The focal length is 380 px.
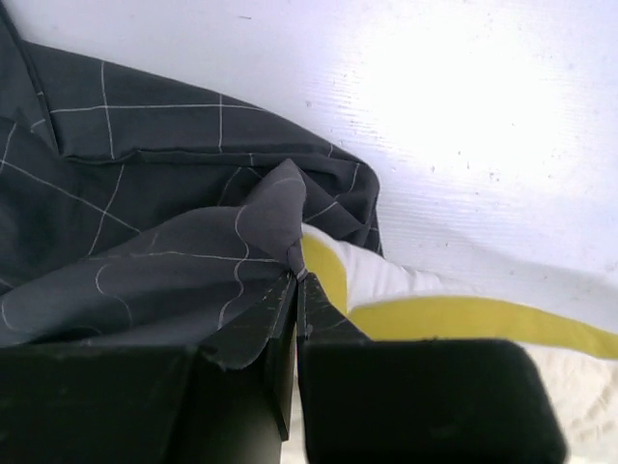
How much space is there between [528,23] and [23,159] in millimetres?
411

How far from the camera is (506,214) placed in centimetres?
33.1

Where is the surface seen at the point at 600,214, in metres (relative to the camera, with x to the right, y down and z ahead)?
(0.257, -0.021, 0.332)

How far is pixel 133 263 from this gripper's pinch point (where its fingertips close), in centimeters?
16.8

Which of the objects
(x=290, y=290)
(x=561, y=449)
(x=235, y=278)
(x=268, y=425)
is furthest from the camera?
(x=235, y=278)

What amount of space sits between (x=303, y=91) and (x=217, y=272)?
16.1 centimetres

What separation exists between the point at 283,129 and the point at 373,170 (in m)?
0.08

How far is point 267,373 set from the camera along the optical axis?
7.1 cm

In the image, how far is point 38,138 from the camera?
29.5cm

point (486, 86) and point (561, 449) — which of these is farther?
point (486, 86)

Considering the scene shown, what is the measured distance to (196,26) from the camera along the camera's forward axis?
295 millimetres

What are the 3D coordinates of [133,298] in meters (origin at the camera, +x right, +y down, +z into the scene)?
(-0.127, 0.043, 0.269)

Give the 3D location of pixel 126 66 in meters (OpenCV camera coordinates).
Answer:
(-0.149, -0.137, 0.301)

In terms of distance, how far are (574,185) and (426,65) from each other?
6.57 inches

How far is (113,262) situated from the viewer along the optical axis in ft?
0.88

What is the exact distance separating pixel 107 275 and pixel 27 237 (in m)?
0.08

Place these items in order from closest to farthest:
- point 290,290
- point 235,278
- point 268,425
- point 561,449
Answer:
point 561,449
point 268,425
point 290,290
point 235,278

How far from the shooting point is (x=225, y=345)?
0.252ft

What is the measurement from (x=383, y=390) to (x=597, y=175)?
1.267ft

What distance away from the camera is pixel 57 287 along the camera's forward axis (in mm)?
269

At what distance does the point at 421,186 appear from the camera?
325mm

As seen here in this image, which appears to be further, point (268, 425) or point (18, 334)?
point (18, 334)

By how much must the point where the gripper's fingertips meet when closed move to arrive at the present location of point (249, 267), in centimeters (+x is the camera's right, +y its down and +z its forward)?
(-3.6, 0.4, 10.6)

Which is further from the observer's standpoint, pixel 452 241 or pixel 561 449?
pixel 452 241

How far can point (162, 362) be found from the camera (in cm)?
3.3

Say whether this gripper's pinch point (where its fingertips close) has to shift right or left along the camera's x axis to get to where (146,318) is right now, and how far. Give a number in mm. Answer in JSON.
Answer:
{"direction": "left", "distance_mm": 114}

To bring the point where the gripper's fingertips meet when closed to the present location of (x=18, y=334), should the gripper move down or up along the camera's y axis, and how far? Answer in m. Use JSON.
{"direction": "down", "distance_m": 0.055}
